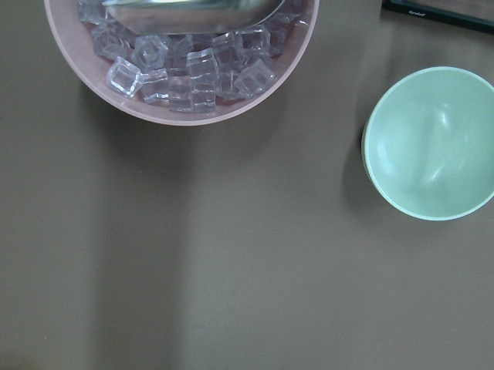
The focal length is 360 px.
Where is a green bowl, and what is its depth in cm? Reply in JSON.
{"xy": [428, 139], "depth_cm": 36.1}
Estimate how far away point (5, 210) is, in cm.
36.1
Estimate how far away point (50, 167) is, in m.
0.359
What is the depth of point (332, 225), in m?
0.371
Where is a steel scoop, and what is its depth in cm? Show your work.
Location: (147, 17)
Edge pixels: (113, 17), (268, 17)
Apparent span = 268 − 113 = 155 px
Real span ≈ 11.8 cm
Depth = focal length × real span / apparent span = 360 × 11.8 / 155 = 27.4 cm
